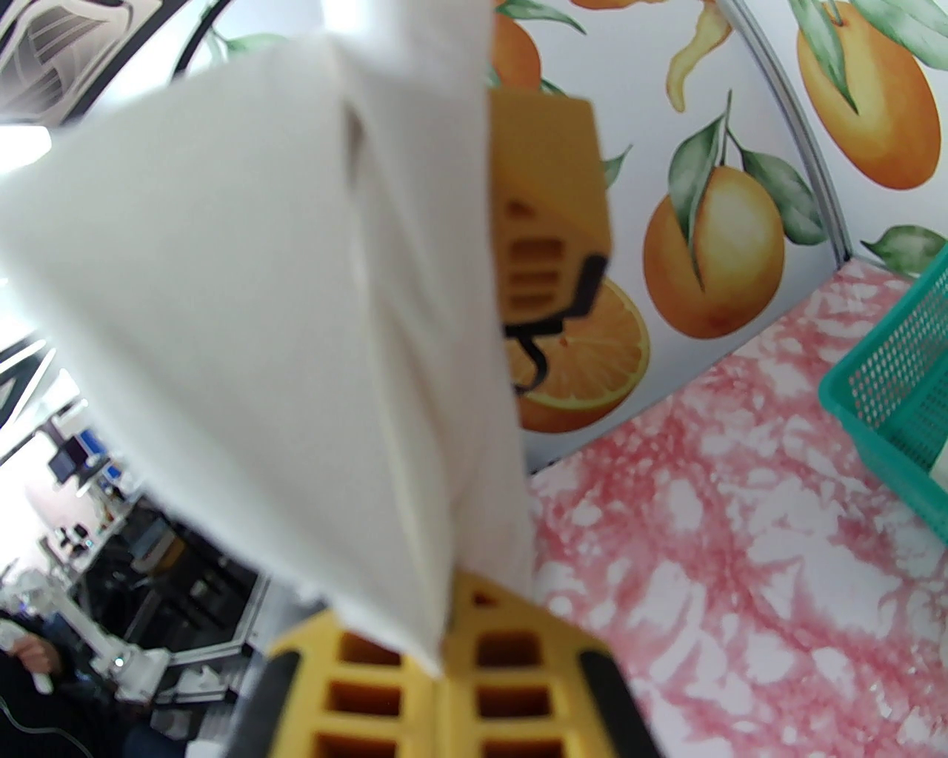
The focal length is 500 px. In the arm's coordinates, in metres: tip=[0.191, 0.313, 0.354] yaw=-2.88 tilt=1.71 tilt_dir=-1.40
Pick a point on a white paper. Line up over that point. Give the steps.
White paper: pixel (252, 261)
Spot straight below the gripper: below the picture
Gap right in the picture: about 0.017 m
Gap up in the picture: about -0.018 m (measured parallel to the ground, though from here the point appears above the landing spot)
Picture right, in the arm's axes = (cos(yaw), sin(yaw)) = (cos(-2.88), sin(-2.88)) = (-0.966, -0.259)
Picture up, in the arm's axes = (-sin(yaw), cos(yaw)) = (0.259, -0.966)
Move = gap right * picture right + gap up * picture up = 0.017 * (-0.966, -0.259) + (-0.018) * (0.259, -0.966) = (-0.021, 0.013) m
Target = tip + move = (0.191, 0.313) + (-0.021, 0.013) = (0.170, 0.326) m
Distance to move = sqrt((-0.021)^2 + 0.013^2) = 0.025 m
Lined up before the move (within 0.02 m)? 0.025 >= 0.02, so no
